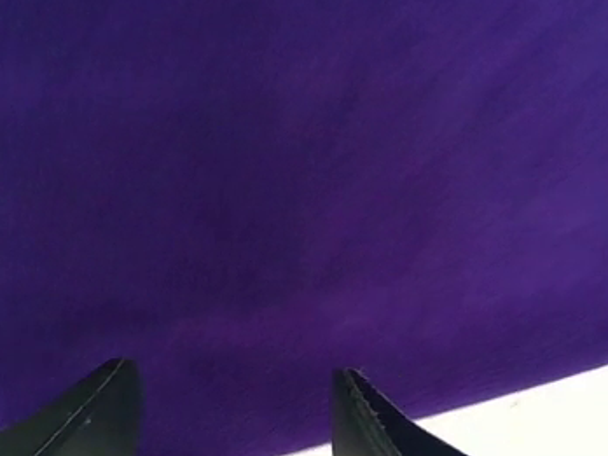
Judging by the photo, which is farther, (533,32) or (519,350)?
(519,350)

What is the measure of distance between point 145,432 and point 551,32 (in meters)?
0.145

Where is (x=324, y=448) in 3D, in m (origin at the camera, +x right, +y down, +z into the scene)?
(0.007, 0.073, 0.223)

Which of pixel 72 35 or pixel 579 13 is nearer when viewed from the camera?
pixel 72 35

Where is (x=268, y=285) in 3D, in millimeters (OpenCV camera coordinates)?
(-9, 15, 177)

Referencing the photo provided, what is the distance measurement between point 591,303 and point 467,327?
0.044 m

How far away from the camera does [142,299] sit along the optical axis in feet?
0.549

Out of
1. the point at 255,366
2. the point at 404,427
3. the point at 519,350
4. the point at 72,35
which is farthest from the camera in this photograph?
the point at 519,350

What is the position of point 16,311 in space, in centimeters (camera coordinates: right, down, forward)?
(-6.8, 2.0, 15.8)

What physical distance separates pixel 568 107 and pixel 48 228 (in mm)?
130

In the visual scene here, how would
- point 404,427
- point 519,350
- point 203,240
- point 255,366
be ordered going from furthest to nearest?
point 519,350
point 255,366
point 203,240
point 404,427

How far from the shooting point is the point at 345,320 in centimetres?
19.1

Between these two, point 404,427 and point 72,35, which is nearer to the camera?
point 404,427

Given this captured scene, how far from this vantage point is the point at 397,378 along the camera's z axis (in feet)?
0.677

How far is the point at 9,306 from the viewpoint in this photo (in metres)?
0.156

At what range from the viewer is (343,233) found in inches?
6.96

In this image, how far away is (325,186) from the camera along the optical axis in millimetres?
169

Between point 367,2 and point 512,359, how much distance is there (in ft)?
0.407

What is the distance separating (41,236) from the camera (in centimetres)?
15.2

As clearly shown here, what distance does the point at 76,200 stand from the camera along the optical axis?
0.150 meters

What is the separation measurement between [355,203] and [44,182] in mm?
74

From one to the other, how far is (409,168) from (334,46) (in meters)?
0.038

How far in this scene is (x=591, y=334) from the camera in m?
0.226
